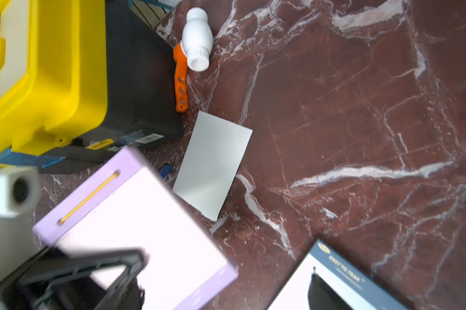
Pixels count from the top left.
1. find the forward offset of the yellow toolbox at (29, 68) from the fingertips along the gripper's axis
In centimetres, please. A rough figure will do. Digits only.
12
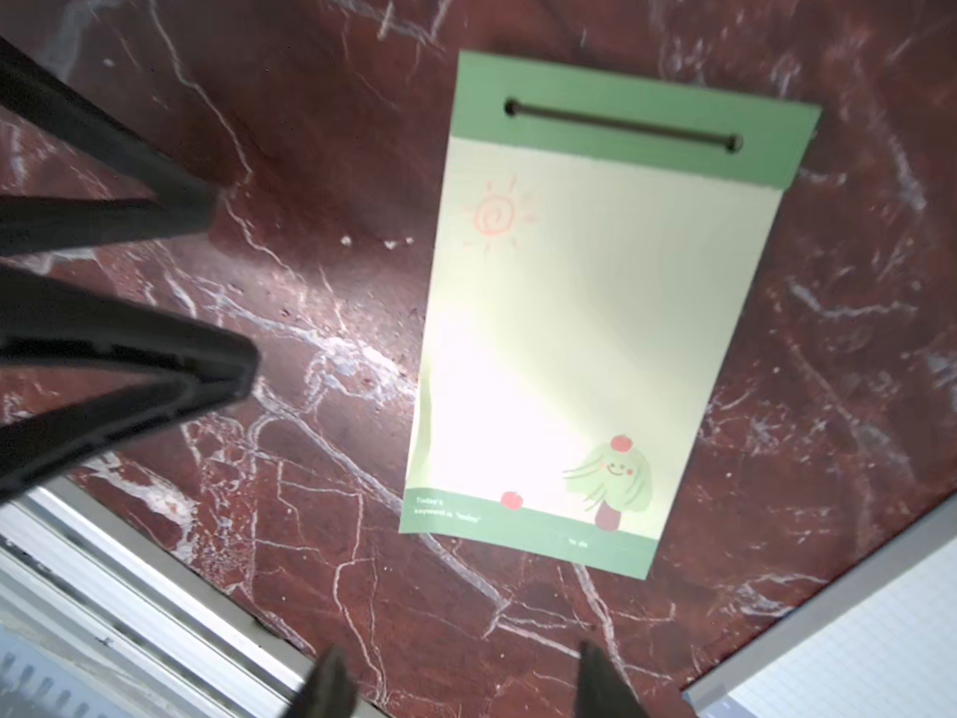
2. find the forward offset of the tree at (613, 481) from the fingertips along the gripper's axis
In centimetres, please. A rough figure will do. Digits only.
8
